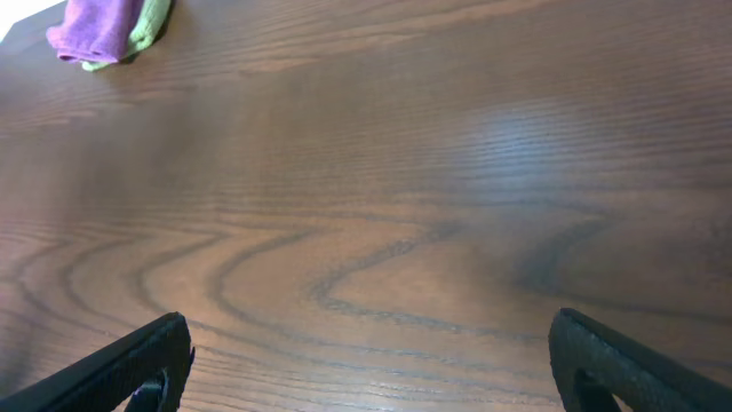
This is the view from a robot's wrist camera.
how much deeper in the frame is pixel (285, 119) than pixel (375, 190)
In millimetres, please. 68
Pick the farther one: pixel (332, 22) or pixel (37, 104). pixel (37, 104)
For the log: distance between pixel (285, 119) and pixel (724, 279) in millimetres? 317
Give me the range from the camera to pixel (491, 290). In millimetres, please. 216
